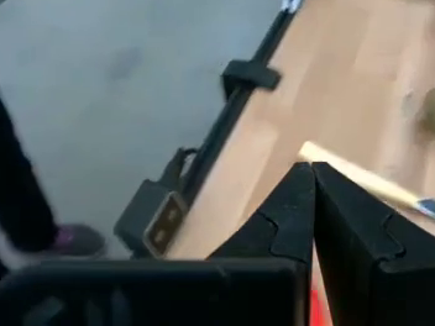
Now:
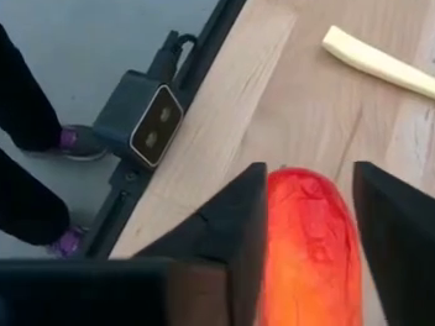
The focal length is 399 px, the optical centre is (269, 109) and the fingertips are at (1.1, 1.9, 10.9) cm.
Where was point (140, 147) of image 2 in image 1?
[150, 243]
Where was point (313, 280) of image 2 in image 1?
out of view
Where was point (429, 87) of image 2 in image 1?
[385, 189]
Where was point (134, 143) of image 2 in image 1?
[146, 240]
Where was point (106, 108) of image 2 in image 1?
[126, 211]
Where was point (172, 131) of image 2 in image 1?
[175, 229]
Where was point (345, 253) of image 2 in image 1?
out of view
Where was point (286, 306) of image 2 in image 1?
out of view
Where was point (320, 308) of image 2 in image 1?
out of view
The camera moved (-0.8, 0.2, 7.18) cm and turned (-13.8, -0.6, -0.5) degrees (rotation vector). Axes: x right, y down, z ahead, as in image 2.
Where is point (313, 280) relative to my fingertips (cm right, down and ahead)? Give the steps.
Match in image 1: out of view, so can't triangulate
Estimated depth ≈ 18.6 cm
Right of the camera = (x − centre x) × depth / focal length = (313 − 269) × 18.6 / 399 = 2.1 cm
Down from the camera = (y − centre y) × depth / focal length = (280 − 109) × 18.6 / 399 = 8.0 cm
Offset = (right, down, depth) − fingertips = (2.1, 8.0, 18.6) − (1.1, 1.9, 10.9) = (1.0, 6.1, 7.7) cm
Between the fingers? no
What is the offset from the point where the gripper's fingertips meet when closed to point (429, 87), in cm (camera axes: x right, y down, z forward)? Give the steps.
Match in image 1: (385, 189)
Lens distortion: small
With the camera's turn undone = (385, 189) rotated by (13.8, 0.6, 0.5) degrees = (387, 93)
Parallax in x = 387 − 429 = -42 px
Pixels from centre = 387 − 269 = 118 px
Depth = (focal length × move right − pixels from centre × move ahead) / parallax = (399 × (-0.8) − 118 × 7.18) / (-42) = (-319.2 − 847.24) / (-42) = -1166.44 / (-42) = 27.8 cm
Right of the camera = (x − centre x) × depth / focal length = (429 − 269) × 27.8 / 399 = 11.1 cm
Down from the camera = (y − centre y) × depth / focal length = (87 − 109) × 27.8 / 399 = -1.5 cm
Offset = (right, down, depth) − fingertips = (11.1, -1.5, 27.8) − (1.1, 1.9, 10.9) = (10.0, -3.4, 16.9) cm
Between the fingers? no
